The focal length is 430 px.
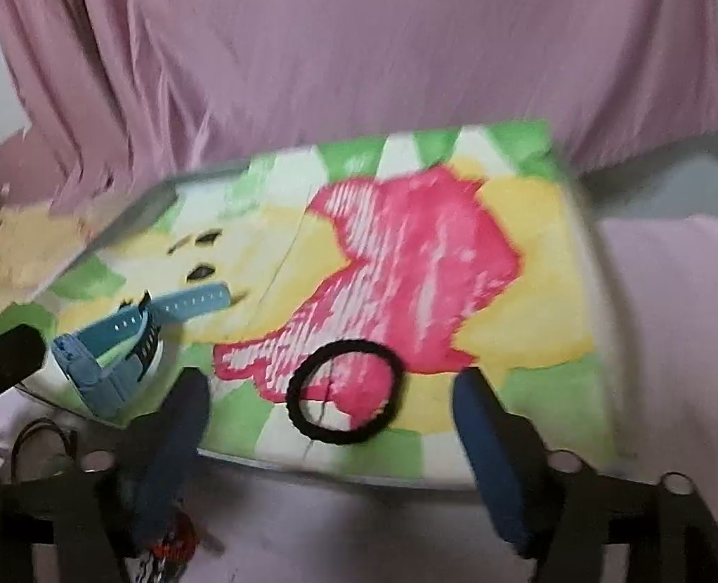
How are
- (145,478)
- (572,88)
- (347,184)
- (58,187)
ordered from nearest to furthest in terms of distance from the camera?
1. (145,478)
2. (347,184)
3. (572,88)
4. (58,187)

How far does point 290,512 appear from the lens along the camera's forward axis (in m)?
0.152

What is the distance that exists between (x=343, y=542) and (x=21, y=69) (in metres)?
1.911

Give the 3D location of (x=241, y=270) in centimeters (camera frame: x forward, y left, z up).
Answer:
(28.3, 7.9, 1.4)

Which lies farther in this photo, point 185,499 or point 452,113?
point 452,113

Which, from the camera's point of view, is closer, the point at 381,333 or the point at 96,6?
the point at 381,333

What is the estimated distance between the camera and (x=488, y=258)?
0.242 meters

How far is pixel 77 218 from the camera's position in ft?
4.408

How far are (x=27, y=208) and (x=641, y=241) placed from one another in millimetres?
2315

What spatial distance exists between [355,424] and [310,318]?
0.244 ft

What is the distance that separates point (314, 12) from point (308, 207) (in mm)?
721

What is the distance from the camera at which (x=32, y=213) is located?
1.555 m

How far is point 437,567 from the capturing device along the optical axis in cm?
12.6

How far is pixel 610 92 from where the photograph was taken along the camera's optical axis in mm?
751

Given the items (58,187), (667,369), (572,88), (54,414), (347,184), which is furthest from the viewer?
(58,187)

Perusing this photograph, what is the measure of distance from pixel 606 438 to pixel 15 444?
0.986ft

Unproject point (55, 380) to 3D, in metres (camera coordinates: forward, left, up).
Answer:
(0.224, 0.193, -0.061)

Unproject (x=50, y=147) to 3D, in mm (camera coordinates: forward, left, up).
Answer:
(1427, 1313, 604)

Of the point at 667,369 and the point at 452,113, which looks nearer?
the point at 667,369

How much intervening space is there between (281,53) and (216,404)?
88.3 centimetres

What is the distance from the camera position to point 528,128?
28.0 centimetres

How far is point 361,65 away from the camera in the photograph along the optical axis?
0.849m

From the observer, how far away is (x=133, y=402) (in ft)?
0.669
